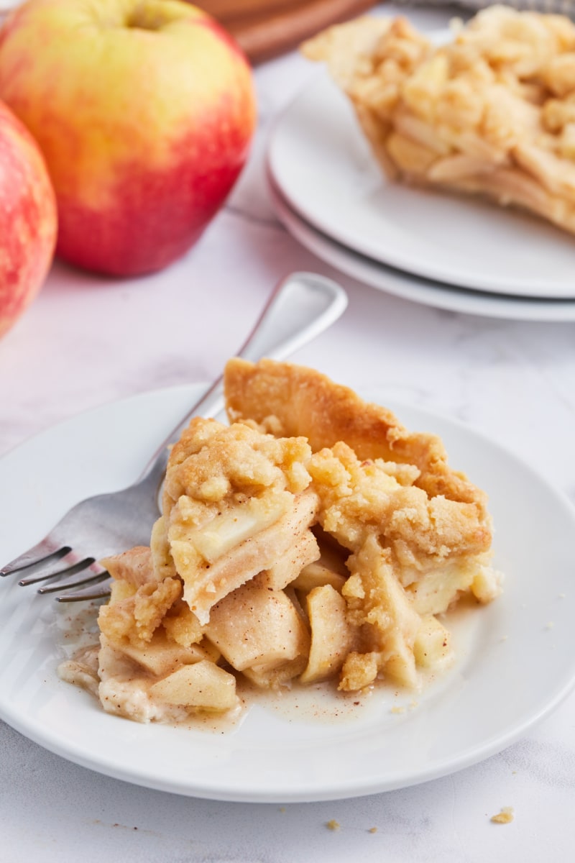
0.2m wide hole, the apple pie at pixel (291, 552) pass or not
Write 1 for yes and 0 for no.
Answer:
1
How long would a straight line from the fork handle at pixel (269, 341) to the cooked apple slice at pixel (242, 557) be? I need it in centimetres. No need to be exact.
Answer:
About 14cm.
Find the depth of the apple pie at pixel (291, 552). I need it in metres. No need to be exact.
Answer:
About 0.42m.
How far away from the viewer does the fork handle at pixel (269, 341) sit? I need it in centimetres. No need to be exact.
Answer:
About 55cm.
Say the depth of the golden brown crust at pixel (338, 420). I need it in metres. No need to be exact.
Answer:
About 0.47m.
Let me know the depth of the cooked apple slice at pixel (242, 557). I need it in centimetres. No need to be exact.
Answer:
About 42cm.
